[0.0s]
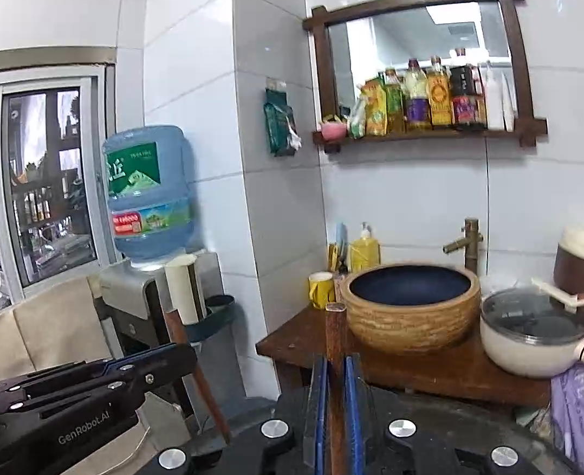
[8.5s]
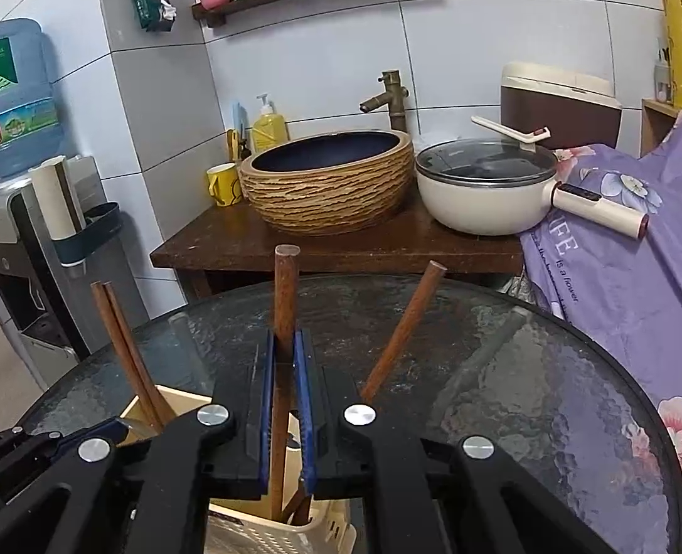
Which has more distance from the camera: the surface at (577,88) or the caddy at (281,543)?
the surface at (577,88)
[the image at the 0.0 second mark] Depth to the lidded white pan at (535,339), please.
51.0 cm
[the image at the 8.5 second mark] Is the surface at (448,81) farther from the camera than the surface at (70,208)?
yes
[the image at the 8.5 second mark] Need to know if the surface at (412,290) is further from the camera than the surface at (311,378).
yes
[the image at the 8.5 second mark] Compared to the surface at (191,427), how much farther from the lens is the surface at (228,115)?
101.0 cm
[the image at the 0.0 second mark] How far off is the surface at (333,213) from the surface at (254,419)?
81.7 cm
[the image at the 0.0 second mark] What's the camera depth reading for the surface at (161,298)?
85.9 cm
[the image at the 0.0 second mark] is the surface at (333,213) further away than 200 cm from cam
no
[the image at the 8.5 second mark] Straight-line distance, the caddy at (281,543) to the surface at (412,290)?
44.8 cm
